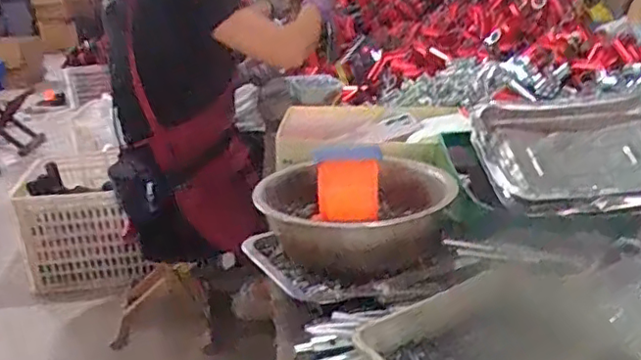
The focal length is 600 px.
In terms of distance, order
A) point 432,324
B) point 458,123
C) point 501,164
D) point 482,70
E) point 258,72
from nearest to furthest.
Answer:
point 432,324
point 501,164
point 458,123
point 482,70
point 258,72

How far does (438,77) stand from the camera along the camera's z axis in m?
1.275

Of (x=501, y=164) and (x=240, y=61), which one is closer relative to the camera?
(x=501, y=164)

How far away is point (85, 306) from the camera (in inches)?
69.84

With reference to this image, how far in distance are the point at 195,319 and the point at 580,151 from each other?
1.223 m

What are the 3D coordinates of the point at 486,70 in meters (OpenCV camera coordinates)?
(0.331, -0.218, 1.210)

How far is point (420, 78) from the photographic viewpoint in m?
1.367

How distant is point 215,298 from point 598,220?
3.817ft

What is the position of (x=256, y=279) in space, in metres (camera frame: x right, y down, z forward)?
(-0.167, 0.259, 1.551)

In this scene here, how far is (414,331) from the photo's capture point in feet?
1.675

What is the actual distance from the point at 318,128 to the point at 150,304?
0.918 meters

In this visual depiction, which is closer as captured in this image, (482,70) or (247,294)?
(482,70)

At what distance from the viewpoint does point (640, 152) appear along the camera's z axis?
743mm

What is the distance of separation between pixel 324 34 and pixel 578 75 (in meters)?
0.850

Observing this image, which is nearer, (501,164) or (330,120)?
(501,164)

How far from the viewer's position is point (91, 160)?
2189 mm

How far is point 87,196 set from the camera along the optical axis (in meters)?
1.813

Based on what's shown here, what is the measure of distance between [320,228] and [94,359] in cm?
152.1

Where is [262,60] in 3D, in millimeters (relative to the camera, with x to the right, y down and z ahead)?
(-165, -339, 1709)

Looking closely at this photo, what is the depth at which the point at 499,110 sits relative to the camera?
0.783 m

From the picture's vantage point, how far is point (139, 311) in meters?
1.678

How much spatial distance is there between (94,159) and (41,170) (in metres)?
0.186

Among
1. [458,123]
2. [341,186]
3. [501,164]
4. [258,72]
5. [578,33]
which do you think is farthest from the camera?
[258,72]
